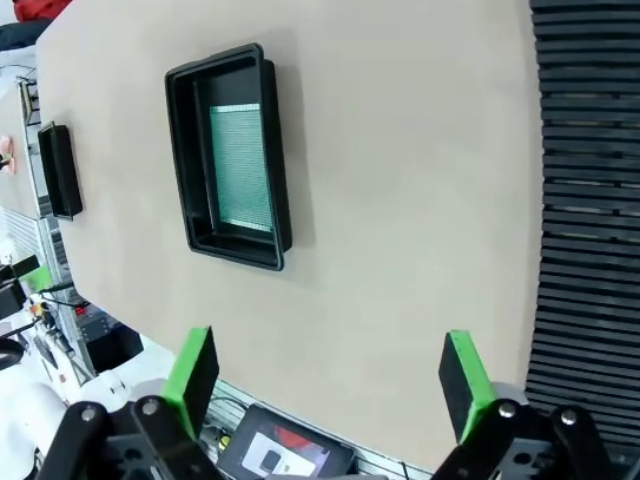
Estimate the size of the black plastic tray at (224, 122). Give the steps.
True span ≈ 19.0 cm
Edges: (217, 54), (239, 262)
Apparent span = √((239 - 217)² + (262 - 54)²) = 209 px
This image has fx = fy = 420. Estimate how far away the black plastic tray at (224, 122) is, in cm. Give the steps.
Distance = focal length × true span / apparent span = 420 × 19.0 / 209 = 38.2 cm
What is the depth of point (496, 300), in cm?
27.4
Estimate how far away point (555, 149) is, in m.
0.210
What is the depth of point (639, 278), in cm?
18.9
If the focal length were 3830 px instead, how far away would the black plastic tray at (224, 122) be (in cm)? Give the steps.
Distance = focal length × true span / apparent span = 3830 × 19.0 / 209 = 348.2 cm
